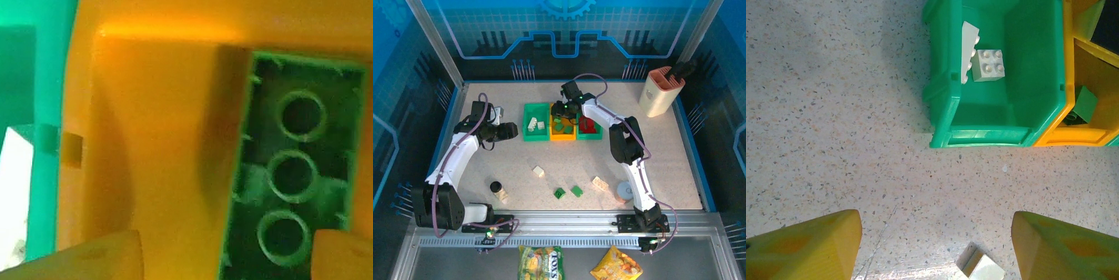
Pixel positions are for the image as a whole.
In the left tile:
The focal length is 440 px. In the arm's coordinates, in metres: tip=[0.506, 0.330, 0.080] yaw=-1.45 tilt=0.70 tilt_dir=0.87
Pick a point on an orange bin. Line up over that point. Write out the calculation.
Orange bin: at (152, 109)
Going straight down, the gripper lands at: (277, 222)
Gap right in the image ≈ -0.018 m
Gap up in the image ≈ 0.030 m
Image right, in the arm's axes = (cos(yaw), sin(yaw)) = (cos(-1.45), sin(-1.45)) = (0.121, -0.993)
Image up, in the arm's axes = (-sin(yaw), cos(yaw)) = (0.993, 0.121)
Move = gap right × image right + gap up × image up = -0.018 × (0.121, -0.993) + 0.030 × (0.993, 0.121) = (0.028, 0.022) m
Goal = tip + move = (0.506, 0.330) + (0.028, 0.022) = (0.534, 0.352) m
Distance to move = √(0.028² + 0.022²) = 0.036 m
Lined up before moving (within 0.02 m)? 0.036 ≥ 0.02, so no
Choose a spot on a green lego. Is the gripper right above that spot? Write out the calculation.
Green lego: at (297, 176)
Going straight down, the gripper lands at: (277, 222)
Gap right in the image ≈ 0.005 m
Gap up in the image ≈ 0.013 m
Image right, in the arm's axes = (cos(yaw), sin(yaw)) = (cos(-1.45), sin(-1.45)) = (0.121, -0.993)
Image up, in the arm's axes = (-sin(yaw), cos(yaw)) = (0.993, 0.121)
Move = gap right × image right + gap up × image up = 0.005 × (0.121, -0.993) + 0.013 × (0.993, 0.121) = (0.014, -0.003) m
Goal = tip + move = (0.506, 0.330) + (0.014, -0.003) = (0.520, 0.327) m
Distance to move = √(0.014² + (-0.003)²) = 0.014 m
Lined up (within 0.02 m)? 0.014 < 0.02, so yes
